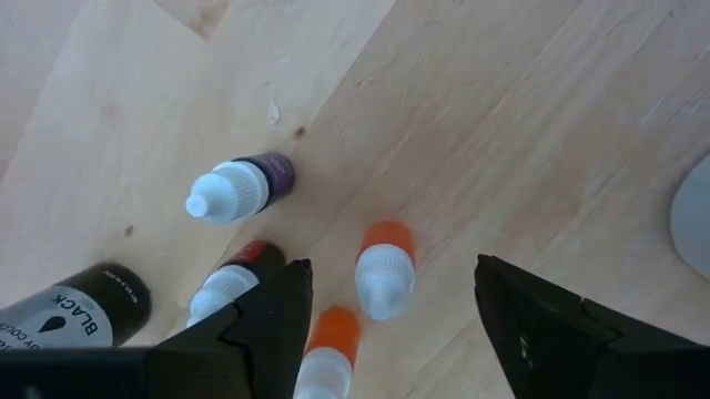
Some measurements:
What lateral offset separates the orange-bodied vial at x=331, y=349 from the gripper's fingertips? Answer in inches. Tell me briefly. Probably 0.8 inches to the left.
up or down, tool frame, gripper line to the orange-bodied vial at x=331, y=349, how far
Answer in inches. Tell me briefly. Should be 1.3 inches down.
